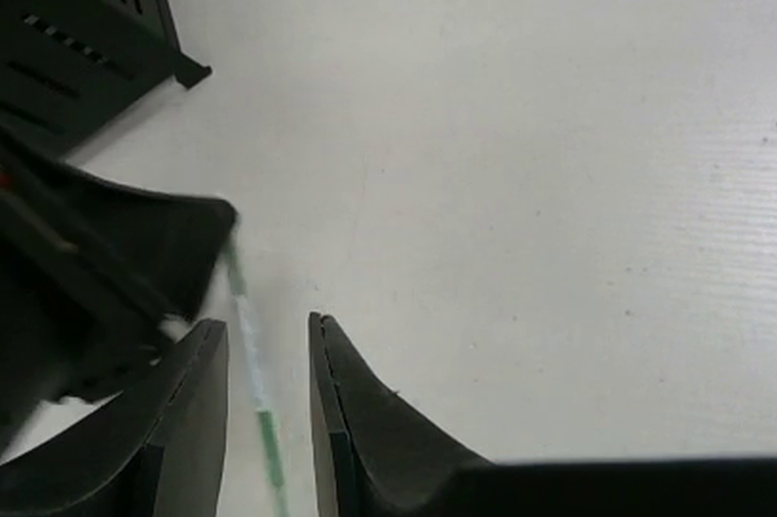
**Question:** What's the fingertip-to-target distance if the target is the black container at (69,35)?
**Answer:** About 29.7 cm straight-line.

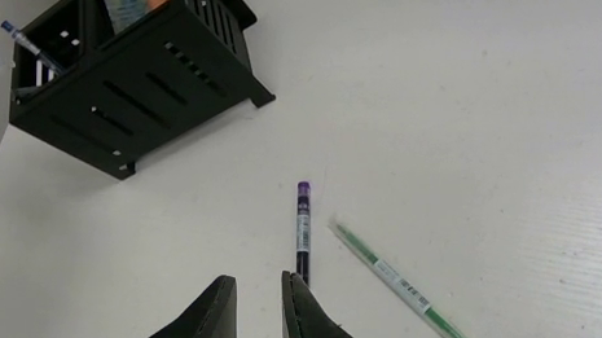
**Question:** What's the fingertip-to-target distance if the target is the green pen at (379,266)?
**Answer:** About 22.3 cm straight-line.

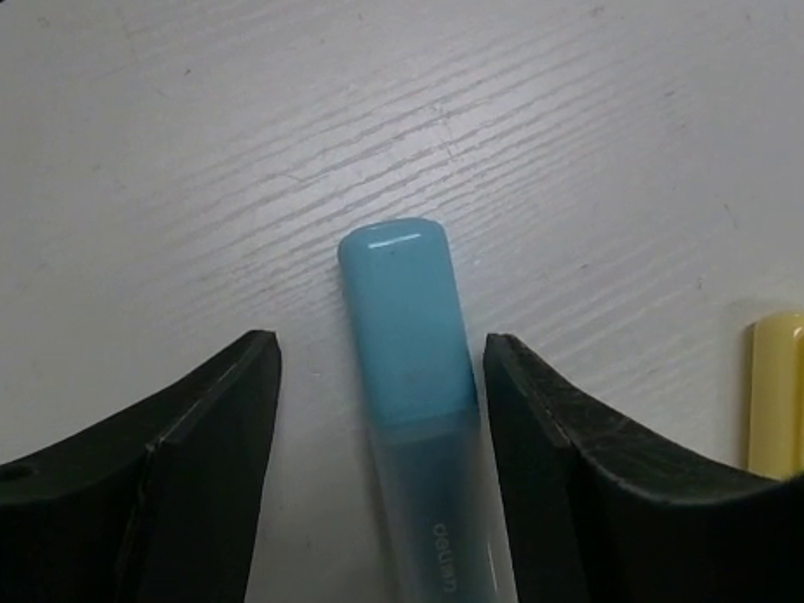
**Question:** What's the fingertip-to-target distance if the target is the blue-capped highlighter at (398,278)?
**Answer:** About 1.9 cm straight-line.

